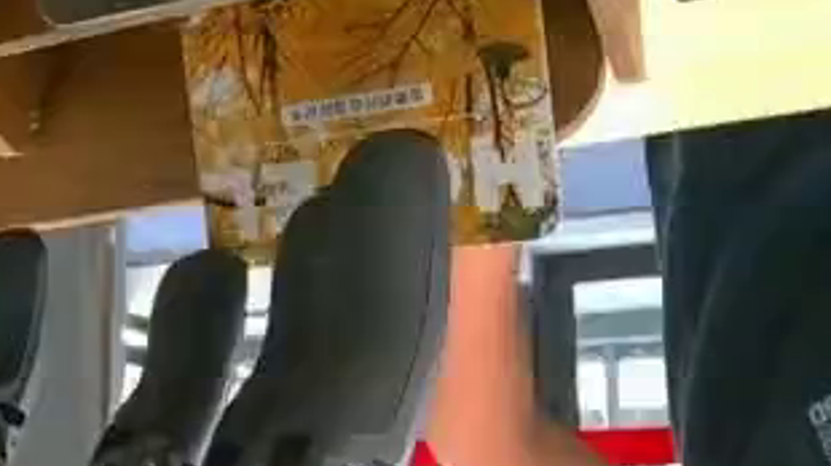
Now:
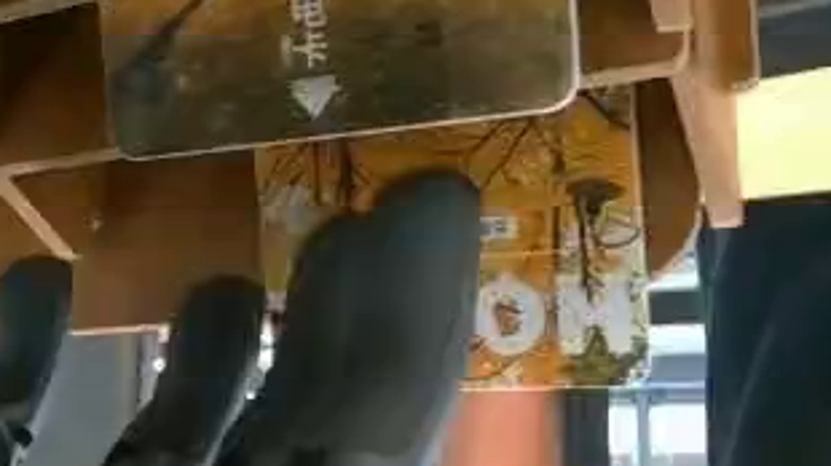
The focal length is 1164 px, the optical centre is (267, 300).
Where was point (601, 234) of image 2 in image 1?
[511, 95]
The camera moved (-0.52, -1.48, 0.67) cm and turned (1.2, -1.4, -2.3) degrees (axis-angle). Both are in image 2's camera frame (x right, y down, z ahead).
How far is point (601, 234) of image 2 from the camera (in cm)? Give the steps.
Same point in image 1: (511, 95)
Lens distortion: small
Without the rotation = (511, 95) rotated by (-1.2, 1.4, 2.3) degrees = (548, 130)
Parallax in y = 130 − 234 = -104 px
Pixels from centre = 130 − 300 = -170 px
Depth = (focal length × move down − pixels from centre × move ahead) / parallax = (1164 × (-1.48) − (-170) × 0.67) / (-104) = (-1722.72 − (-113.9)) / (-104) = -1608.82 / (-104) = 15.5 cm
